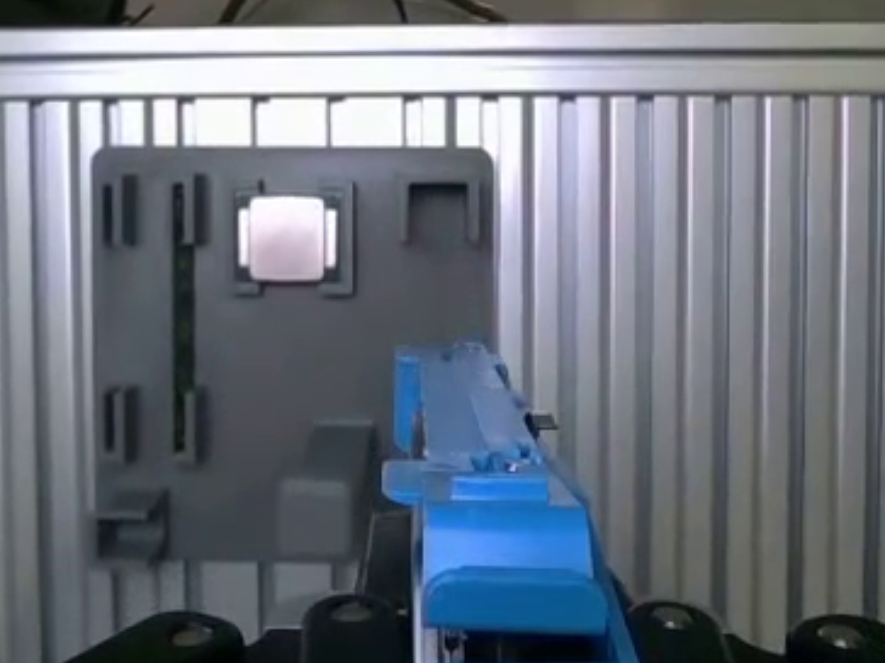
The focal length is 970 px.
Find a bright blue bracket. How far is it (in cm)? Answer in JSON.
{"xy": [506, 559], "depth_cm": 11.5}
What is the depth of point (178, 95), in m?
0.498
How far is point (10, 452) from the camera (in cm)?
50.1
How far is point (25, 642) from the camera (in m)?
0.505
